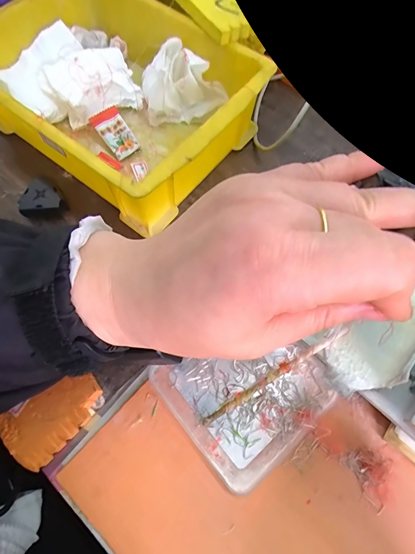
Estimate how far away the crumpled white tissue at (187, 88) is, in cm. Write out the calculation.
Edge pixels: (177, 37), (177, 123)
Physical span ≈ 8.6 cm
Span in pixels = 123 − 37 = 86 px
Focal length ≈ 320 px
Distance from the camera = focal length × physical span / span in pixels = 320 × 8.6 / 86 = 32.0 cm
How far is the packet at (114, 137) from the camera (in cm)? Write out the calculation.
Edge pixels: (101, 111), (129, 156)
Physical span ≈ 5.3 cm
Span in pixels = √((129 − 101)² + (156 − 111)²) = 53 px
Distance from the camera = focal length × physical span / span in pixels = 320 × 5.3 / 53 = 32.0 cm
